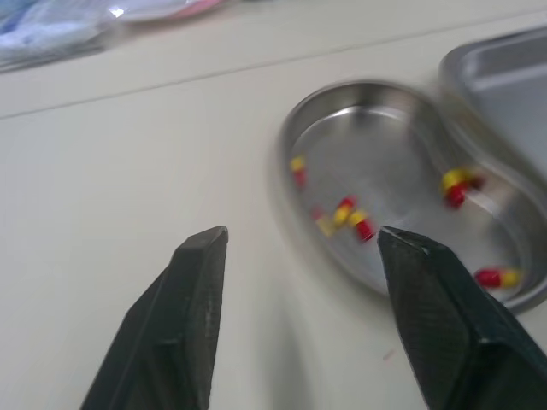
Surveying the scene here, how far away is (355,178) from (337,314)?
3.53 inches

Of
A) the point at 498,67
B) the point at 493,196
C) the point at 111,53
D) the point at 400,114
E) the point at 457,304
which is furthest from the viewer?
the point at 111,53

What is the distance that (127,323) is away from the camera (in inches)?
2.53

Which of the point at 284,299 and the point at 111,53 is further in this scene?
the point at 111,53

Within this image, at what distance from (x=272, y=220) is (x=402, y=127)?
112 millimetres

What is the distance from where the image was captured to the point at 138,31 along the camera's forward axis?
1.220 ft

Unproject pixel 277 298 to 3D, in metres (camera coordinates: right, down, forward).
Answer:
(0.001, 0.046, 0.164)

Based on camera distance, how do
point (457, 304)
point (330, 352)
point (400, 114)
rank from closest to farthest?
point (457, 304), point (330, 352), point (400, 114)

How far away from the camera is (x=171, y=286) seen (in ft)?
0.220

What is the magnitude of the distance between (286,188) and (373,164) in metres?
0.058

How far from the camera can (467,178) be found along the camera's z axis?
0.648ft

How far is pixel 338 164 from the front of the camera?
220mm

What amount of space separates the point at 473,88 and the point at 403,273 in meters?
0.245

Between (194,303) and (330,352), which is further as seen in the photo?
(330,352)

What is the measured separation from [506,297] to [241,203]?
14.4 centimetres

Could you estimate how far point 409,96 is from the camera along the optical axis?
0.234 m

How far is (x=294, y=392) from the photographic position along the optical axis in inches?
5.48

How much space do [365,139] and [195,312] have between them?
192 mm

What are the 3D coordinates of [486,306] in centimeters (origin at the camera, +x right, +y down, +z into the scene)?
(3.9, 1.9, 6.3)

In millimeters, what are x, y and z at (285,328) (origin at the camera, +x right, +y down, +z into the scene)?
(5, 57, 154)

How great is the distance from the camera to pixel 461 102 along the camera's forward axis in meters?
0.240

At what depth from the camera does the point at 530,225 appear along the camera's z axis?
168mm

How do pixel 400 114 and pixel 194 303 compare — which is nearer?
pixel 194 303
